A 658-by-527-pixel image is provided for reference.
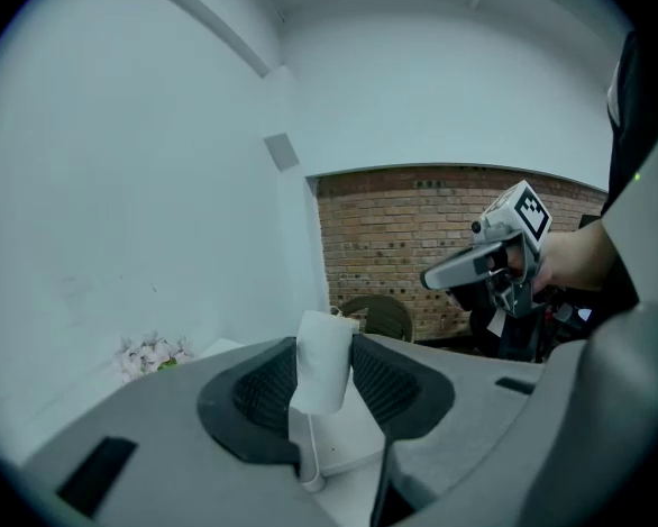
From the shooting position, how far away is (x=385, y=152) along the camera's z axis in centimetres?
88.3

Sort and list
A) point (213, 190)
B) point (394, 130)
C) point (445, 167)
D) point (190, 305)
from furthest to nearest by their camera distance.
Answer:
point (445, 167), point (394, 130), point (213, 190), point (190, 305)

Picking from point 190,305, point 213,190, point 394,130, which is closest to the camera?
point 190,305

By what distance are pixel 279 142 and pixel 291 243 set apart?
630 mm

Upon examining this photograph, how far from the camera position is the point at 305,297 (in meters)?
1.19

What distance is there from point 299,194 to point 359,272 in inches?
28.20

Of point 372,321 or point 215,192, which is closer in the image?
point 215,192

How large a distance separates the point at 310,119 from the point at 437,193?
3.229 ft

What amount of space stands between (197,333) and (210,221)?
392 millimetres

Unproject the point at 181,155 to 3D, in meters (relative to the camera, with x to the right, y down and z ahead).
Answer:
(-0.468, -0.342, 0.371)

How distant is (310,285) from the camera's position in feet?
3.82

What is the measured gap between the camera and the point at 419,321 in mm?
1303

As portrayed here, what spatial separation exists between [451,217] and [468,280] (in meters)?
1.16

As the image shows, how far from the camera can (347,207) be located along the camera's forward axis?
3.864 ft

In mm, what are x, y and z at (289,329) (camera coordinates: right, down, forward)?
(-267, 453, 1096)

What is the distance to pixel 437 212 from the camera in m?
1.05

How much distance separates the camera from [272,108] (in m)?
0.75

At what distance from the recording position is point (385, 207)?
3.669 feet

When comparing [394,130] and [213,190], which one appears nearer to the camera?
[213,190]

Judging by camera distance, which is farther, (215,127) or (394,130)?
(394,130)

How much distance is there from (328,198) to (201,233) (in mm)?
906

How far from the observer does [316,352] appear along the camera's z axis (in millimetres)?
99

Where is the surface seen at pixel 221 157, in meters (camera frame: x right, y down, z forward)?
(-0.430, -0.425, 0.539)
